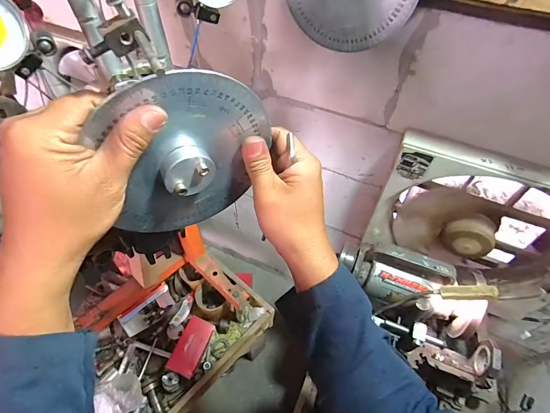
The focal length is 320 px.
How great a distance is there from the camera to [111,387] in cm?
65.6

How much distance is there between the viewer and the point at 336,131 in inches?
25.84

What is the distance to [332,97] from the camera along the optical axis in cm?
61.2

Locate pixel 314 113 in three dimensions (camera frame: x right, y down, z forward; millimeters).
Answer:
(78, -186, 647)

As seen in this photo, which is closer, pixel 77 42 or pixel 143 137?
pixel 143 137

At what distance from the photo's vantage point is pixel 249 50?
0.609m

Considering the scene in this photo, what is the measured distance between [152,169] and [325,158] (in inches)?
19.80

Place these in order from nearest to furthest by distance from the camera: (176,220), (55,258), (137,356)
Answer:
(55,258) → (176,220) → (137,356)

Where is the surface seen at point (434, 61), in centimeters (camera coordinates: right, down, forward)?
(23.8, -21.6, 48.6)

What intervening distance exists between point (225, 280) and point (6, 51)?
61.3 centimetres

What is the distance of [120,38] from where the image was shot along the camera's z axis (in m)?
0.179

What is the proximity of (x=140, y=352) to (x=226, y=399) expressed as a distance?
357 mm

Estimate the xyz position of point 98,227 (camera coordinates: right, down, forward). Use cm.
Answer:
(-11.9, 1.4, 22.0)

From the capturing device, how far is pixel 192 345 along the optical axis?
769mm

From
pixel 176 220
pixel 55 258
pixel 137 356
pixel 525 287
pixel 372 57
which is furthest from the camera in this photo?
pixel 137 356

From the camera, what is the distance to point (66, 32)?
76.8 centimetres

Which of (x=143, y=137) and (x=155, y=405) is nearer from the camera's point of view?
(x=143, y=137)

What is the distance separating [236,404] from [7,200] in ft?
3.368

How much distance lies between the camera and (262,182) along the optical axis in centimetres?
29.1

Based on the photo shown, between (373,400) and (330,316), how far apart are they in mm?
99

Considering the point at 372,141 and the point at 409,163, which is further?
the point at 372,141

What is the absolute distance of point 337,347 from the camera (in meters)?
0.308

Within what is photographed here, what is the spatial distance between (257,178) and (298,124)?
41.7 cm
